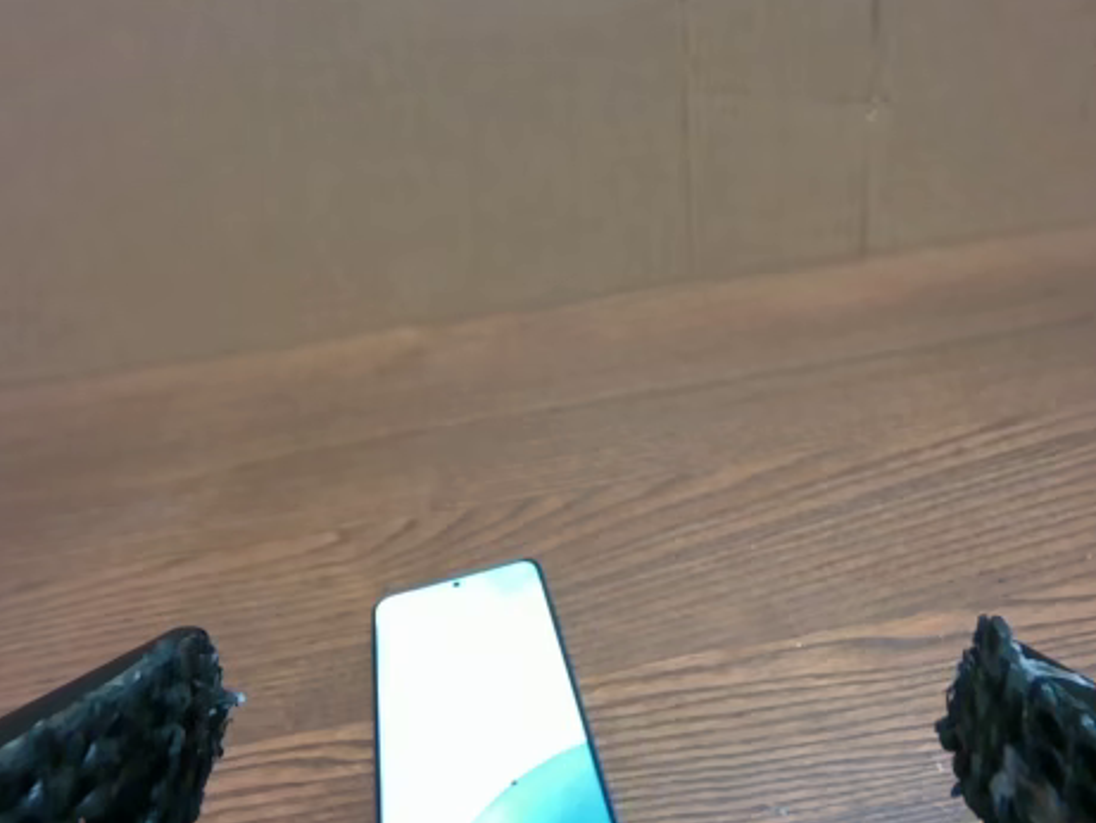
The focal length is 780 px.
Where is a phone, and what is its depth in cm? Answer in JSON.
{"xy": [486, 743], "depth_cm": 27.0}
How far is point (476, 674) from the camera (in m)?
0.296
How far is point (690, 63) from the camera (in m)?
0.559
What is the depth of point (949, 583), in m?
0.323
